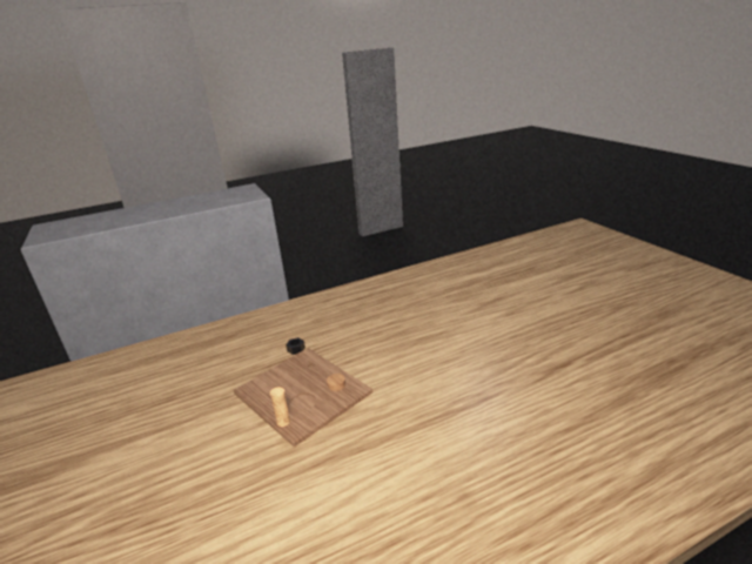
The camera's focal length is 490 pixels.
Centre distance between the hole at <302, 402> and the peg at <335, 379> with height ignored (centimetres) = 6.6
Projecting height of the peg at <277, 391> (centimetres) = 6.0
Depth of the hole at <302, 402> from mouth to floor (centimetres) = 0.4
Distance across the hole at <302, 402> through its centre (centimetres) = 4.5
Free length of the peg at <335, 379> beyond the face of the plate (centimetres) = 1.2
